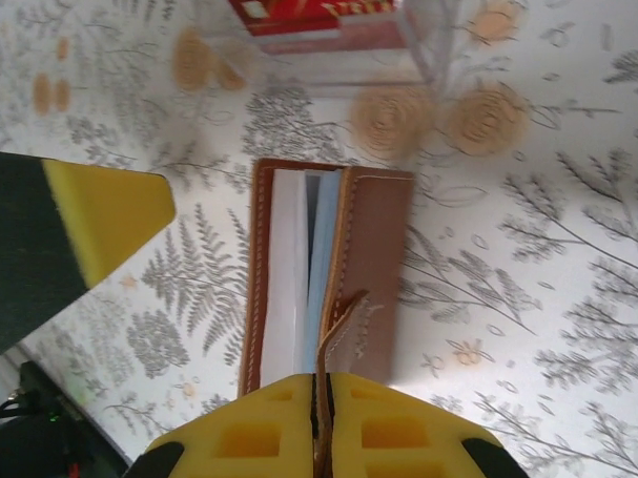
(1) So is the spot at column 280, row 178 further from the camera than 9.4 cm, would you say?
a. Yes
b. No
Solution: a
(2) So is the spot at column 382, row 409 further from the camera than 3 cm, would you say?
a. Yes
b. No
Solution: a
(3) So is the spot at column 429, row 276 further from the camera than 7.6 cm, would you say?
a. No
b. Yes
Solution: b
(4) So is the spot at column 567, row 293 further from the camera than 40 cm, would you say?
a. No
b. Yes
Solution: a
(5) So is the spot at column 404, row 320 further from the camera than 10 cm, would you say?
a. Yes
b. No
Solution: a
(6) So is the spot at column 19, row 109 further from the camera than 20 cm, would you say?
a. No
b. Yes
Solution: b
